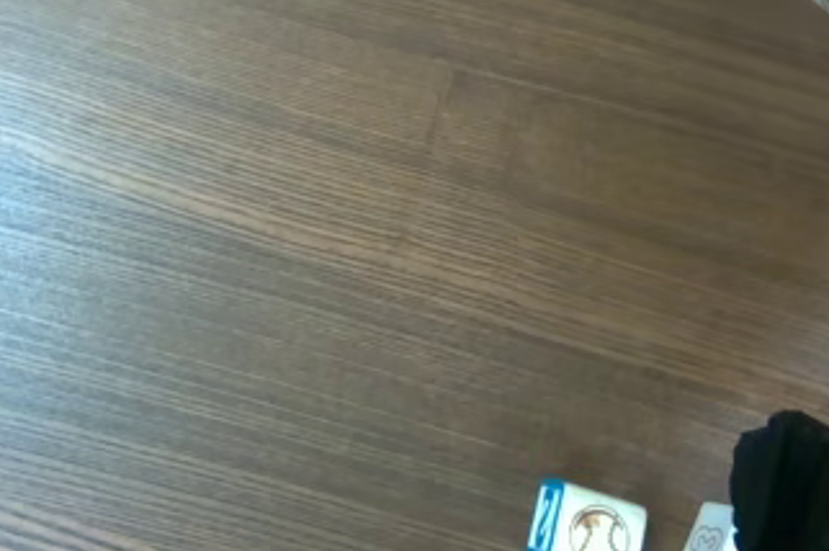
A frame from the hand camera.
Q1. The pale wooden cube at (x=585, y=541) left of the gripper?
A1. No

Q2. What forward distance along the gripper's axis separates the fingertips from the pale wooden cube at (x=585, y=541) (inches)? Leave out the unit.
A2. 5.0

